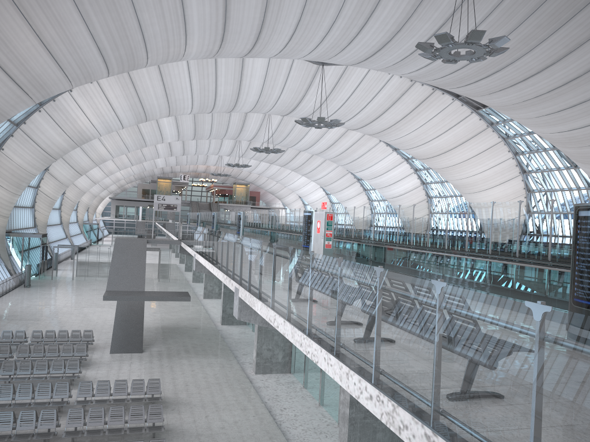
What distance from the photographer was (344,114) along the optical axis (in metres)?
48.3

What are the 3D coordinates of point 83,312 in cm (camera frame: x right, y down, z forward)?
(-1329, 577, 3207)

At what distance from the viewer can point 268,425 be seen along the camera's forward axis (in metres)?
16.0

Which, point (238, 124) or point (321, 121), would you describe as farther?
point (238, 124)

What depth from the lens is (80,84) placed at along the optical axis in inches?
1109

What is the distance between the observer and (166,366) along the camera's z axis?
21.7 m

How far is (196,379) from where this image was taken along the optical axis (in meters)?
20.1

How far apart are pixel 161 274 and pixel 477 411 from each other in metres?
48.0

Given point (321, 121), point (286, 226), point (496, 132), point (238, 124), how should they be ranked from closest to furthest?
point (286, 226), point (321, 121), point (496, 132), point (238, 124)

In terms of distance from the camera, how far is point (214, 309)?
1430 inches

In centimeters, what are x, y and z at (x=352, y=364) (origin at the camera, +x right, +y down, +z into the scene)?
(57, 141, 502)

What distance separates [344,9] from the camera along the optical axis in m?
26.3

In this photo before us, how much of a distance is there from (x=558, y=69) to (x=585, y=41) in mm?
2300

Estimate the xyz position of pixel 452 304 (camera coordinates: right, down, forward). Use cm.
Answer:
(107, 57, 348)

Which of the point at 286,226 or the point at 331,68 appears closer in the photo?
the point at 286,226

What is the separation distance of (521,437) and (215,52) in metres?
29.4

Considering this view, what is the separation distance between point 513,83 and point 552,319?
1333 inches

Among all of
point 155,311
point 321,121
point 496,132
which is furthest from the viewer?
point 496,132

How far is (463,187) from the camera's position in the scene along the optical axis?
54859 mm

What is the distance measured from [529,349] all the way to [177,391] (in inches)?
696

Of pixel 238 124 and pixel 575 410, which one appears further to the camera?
pixel 238 124

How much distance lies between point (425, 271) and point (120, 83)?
3294 centimetres

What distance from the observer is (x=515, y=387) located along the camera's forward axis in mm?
2855
